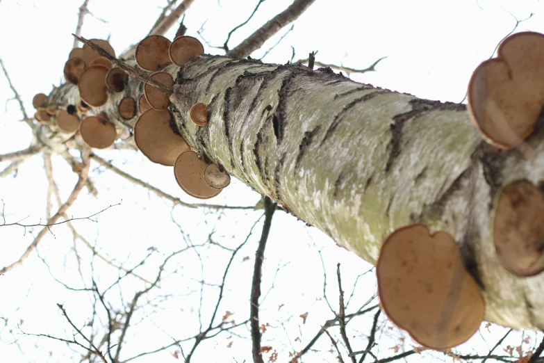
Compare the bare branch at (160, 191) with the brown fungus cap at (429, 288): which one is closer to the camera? the brown fungus cap
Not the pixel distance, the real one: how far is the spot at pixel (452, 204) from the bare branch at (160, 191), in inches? 80.9 inches
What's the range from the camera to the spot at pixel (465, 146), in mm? 681 millimetres
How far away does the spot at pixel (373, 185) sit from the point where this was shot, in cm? 73.0 centimetres
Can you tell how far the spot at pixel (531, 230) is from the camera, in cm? 60.3 centimetres
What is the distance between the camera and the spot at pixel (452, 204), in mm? 662 millimetres
